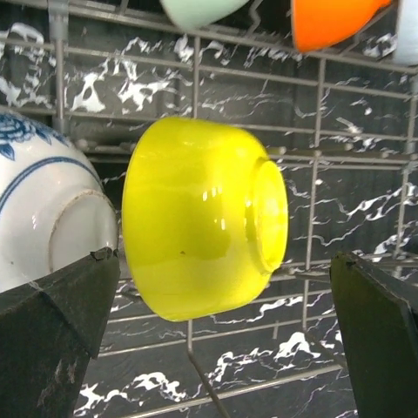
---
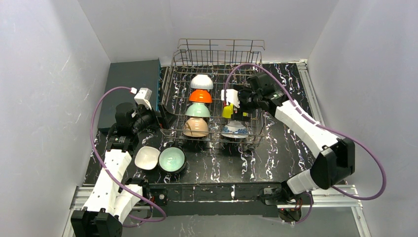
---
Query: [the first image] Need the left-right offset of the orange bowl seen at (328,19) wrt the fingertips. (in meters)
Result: Right: 0.063 metres
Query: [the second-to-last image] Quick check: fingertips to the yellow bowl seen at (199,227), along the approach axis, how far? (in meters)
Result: 0.020 metres
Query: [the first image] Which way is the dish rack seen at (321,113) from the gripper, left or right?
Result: Right
